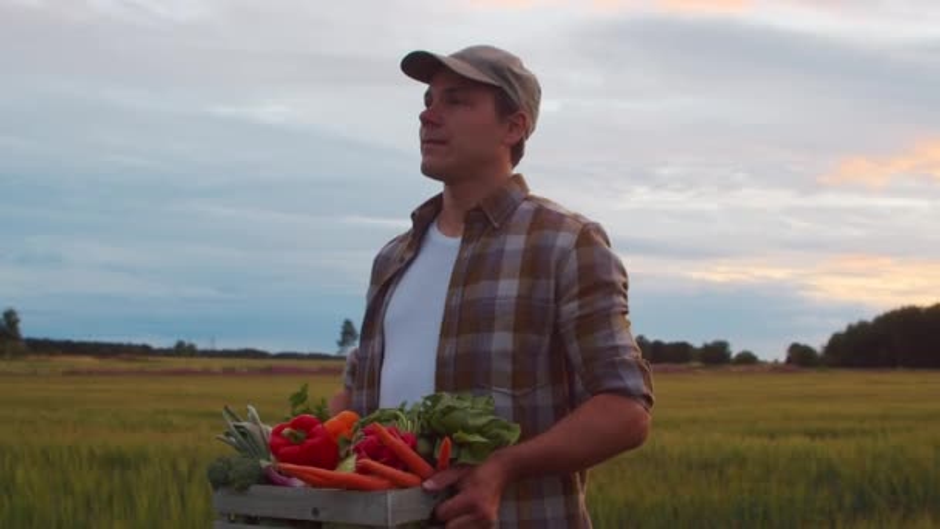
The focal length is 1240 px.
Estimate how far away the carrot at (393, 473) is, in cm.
242.2
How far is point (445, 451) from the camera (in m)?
2.498
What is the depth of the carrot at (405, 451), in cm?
247.5
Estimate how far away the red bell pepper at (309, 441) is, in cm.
259.2
